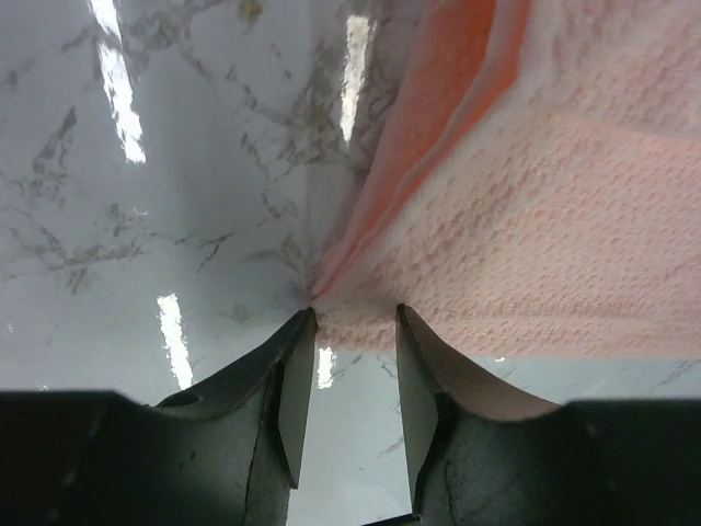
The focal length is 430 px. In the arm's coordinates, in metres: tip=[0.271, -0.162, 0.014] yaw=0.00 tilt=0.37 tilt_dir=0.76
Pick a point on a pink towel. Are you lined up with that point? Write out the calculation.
Pink towel: at (527, 213)
Spot straight below the gripper: (350, 314)
Error right in the image ~ 0.058 m
Error up in the image ~ 0.035 m
Image right, in the arm's axes = (cos(yaw), sin(yaw)) = (cos(0.00), sin(0.00)) = (1.000, 0.000)
Image up, in the arm's axes = (-sin(yaw), cos(yaw)) = (0.000, 1.000)
Move = error right * image right + error up * image up = 0.058 * (1.000, 0.000) + 0.035 * (0.000, 1.000) = (0.058, 0.035) m
Goal = tip + move = (0.271, -0.162) + (0.058, 0.035) = (0.329, -0.127) m
Length of the move = sqrt(0.058**2 + 0.035**2) = 0.068 m
Lined up (within 0.02 m)? 0.068 >= 0.02, so no
